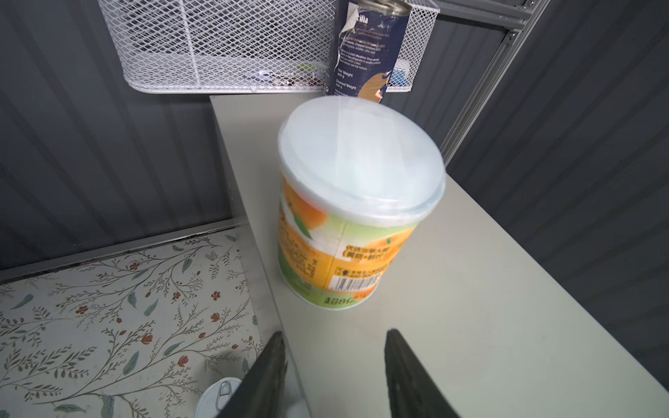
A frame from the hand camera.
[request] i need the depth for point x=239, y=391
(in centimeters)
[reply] 6.5 cm.
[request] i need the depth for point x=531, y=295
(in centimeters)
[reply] 17.7 cm.
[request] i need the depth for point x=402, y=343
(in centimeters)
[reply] 8.2 cm.
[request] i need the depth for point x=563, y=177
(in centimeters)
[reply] 55.7 cm.
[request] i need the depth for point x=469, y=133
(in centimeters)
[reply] 74.2 cm.
